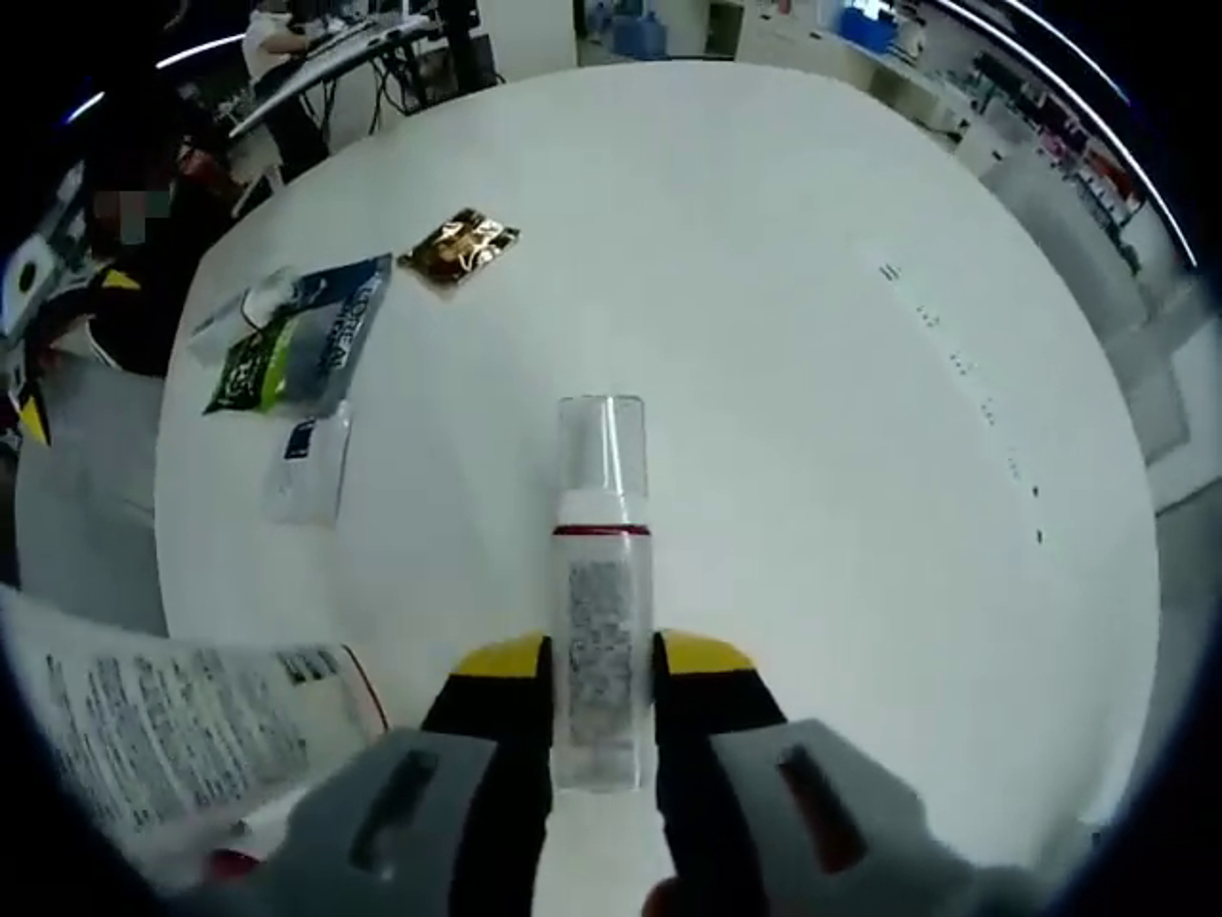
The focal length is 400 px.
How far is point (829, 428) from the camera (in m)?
0.18
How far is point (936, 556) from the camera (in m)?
0.15
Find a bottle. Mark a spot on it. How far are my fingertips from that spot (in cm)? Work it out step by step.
Where the fingertips would meet: at (640, 621), depth ≈ 12.8 cm
Bottle: at (602, 639), depth ≈ 9.6 cm
Ahead = object depth - fingertip depth = 9.6 - 12.8 = -3.2 cm
Right of the fingertips ≈ -1.2 cm
Down from the fingertips ≈ -0.9 cm
Straight-line distance = sqrt(ahead^2 + right^2 + down^2) = sqrt((-3.2)^2 + (-1.2)^2 + (-0.9)^2) = 3.5 cm
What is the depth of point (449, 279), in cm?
20.9
